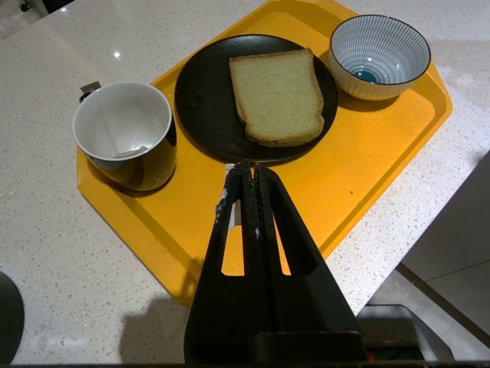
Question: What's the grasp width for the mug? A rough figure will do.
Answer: 9 cm.

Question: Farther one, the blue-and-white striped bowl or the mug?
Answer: The blue-and-white striped bowl.

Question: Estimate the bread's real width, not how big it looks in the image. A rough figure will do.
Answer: 10 cm.

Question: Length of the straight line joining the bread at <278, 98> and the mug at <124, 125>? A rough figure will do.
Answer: 19 cm.

